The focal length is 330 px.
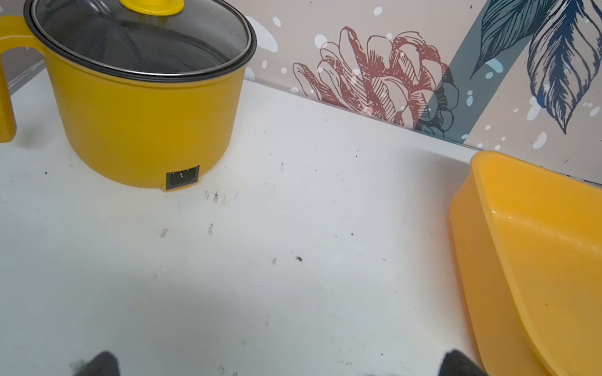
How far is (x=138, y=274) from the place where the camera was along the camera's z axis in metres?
0.247

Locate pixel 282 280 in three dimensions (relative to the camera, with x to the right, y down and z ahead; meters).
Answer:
(-0.017, 0.074, 0.283)

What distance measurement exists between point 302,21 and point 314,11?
0.021m

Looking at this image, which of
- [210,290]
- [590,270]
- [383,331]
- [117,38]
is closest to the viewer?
[117,38]

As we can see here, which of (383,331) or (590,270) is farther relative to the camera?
(590,270)

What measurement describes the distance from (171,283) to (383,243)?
20.8 cm

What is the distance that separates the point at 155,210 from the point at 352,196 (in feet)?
0.683

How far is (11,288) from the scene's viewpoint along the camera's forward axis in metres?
0.214

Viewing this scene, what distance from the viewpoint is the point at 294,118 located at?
0.442 metres

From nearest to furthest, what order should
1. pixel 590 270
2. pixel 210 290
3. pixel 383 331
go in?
pixel 210 290 → pixel 383 331 → pixel 590 270

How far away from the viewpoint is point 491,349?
0.932 ft

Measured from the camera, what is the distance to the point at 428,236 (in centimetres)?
37.2

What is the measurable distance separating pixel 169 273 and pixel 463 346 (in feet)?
0.834

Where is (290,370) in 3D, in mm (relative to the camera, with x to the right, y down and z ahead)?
(-8, 122, 239)

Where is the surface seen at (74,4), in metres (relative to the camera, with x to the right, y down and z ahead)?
(-0.174, -0.132, 0.236)

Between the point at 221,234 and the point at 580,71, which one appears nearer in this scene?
the point at 221,234

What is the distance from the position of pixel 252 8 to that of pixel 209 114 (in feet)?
0.851

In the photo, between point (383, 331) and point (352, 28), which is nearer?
point (383, 331)

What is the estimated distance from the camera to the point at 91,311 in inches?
8.71

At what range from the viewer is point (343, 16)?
1.495 feet

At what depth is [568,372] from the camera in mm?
309

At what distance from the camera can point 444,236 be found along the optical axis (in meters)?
0.380

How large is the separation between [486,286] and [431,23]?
331mm
